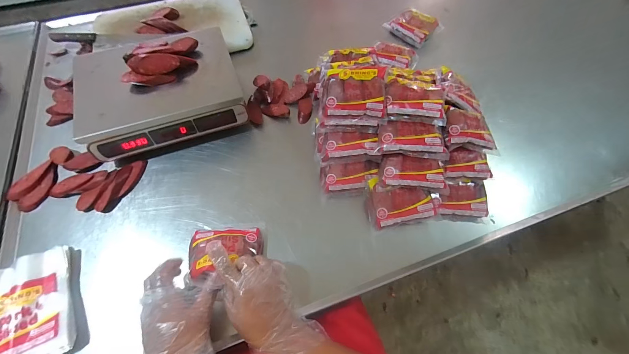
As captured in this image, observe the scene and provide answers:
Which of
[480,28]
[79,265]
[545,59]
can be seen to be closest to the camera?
[79,265]

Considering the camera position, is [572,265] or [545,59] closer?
[545,59]

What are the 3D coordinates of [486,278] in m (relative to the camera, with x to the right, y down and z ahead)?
(0.811, 0.481, 1.291)

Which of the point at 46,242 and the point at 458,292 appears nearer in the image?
the point at 46,242

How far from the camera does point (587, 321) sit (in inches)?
50.00

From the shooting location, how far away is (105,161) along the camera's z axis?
0.623 metres

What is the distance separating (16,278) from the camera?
19.26 inches

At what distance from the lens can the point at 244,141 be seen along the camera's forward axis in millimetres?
694

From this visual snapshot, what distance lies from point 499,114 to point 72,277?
1.031 meters

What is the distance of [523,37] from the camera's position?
0.937 meters

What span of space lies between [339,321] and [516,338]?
3.956 ft

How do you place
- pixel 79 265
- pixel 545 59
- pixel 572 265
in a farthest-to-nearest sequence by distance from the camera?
pixel 572 265
pixel 545 59
pixel 79 265

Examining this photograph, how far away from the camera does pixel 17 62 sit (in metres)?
0.784

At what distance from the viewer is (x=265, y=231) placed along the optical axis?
57.6 cm

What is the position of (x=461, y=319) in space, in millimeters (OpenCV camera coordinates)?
(662, 639, 1229)

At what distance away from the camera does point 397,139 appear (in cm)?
55.3

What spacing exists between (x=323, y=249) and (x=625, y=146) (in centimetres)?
78.5

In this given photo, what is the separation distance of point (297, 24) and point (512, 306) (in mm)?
1511

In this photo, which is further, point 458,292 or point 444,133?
point 458,292

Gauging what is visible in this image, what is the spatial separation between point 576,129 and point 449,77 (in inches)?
13.61

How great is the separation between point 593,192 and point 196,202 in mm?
882

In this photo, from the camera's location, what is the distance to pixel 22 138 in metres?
0.658

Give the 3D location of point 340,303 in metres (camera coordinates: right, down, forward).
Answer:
(0.050, 0.240, 0.519)
